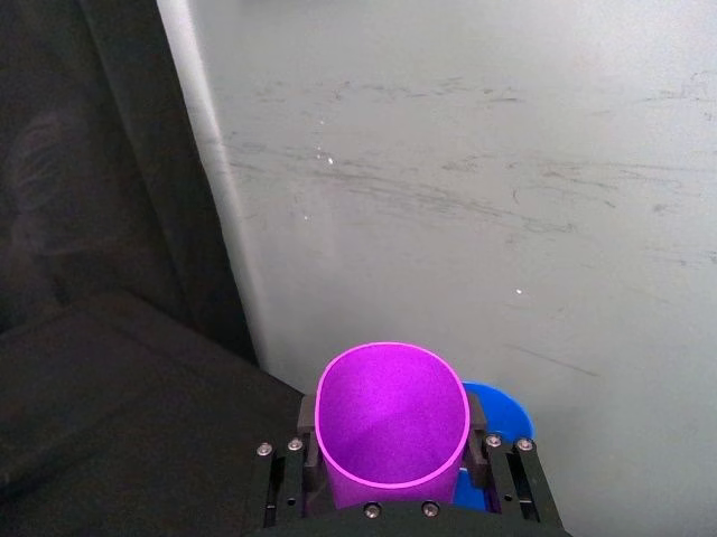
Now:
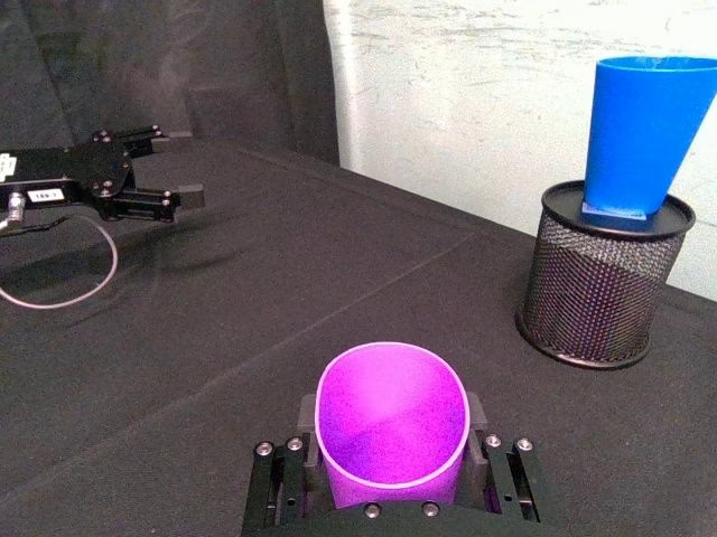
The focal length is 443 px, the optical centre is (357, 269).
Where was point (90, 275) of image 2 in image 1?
out of view
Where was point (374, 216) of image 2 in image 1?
[243, 436]
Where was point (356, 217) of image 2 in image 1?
[223, 441]
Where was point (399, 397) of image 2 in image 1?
moved
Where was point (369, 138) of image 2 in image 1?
[263, 260]
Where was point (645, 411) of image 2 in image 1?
out of view
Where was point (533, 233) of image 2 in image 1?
hidden
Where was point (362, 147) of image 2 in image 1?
[258, 267]
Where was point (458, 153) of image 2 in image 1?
[350, 284]
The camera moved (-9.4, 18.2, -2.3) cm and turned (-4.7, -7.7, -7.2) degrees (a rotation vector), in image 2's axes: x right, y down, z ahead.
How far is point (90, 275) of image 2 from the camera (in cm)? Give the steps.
In image 1: out of view, so can't triangulate
Depth by eye: about 41.2 cm
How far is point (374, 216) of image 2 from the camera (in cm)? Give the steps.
In image 1: (243, 436)
Lens distortion: small
With the camera's turn undone = (243, 436) rotated by (4.7, 7.7, 7.2) degrees = (290, 381)
Parallax in y = 381 - 216 = 165 px
Pixels from centre = 381 - 269 = 112 px
Depth = (focal length * move down - pixels from centre * move ahead) / parallax = (443 * 18.2 - 112 * (-2.3)) / 165 = (8062.6 - (-257.6)) / 165 = 8320.2 / 165 = 50.4 cm
